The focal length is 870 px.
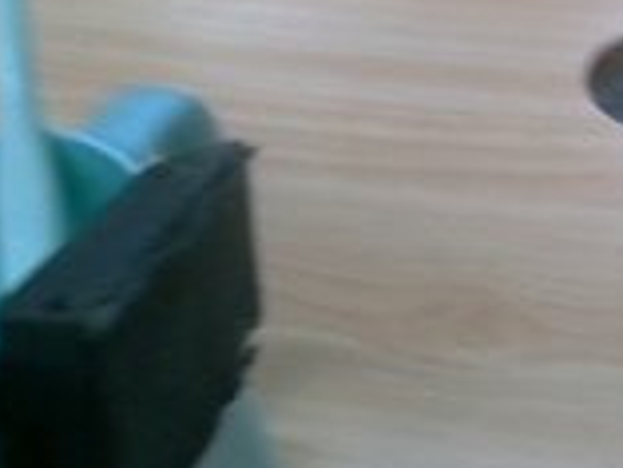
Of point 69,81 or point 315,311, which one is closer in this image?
point 315,311

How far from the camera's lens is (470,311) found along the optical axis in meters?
0.24

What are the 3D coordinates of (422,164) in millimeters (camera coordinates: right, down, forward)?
(36, -23, 280)

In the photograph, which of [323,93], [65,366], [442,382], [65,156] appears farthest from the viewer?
[323,93]

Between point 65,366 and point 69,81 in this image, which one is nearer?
point 65,366

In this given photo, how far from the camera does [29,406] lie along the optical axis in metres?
0.07

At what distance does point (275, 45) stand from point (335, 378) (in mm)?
146

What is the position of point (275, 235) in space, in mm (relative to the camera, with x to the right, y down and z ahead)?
(-10, 0, 277)

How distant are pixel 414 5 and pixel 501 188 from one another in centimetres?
10.1

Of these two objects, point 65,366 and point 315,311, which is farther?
point 315,311

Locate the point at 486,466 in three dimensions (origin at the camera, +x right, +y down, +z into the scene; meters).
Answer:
(0.044, 0.057, 0.216)

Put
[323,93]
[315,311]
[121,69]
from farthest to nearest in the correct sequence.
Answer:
[121,69]
[323,93]
[315,311]

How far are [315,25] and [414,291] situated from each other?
0.432ft

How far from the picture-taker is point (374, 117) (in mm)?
299

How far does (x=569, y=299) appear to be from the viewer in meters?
0.24

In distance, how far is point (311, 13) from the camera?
34.1 centimetres

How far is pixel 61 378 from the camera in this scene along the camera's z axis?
0.07m

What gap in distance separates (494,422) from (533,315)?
3.3cm

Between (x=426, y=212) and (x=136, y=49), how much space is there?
5.68 inches

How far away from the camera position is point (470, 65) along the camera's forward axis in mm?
305

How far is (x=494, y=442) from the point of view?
0.718 feet

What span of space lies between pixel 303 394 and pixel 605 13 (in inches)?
7.07

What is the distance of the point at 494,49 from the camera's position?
0.31m
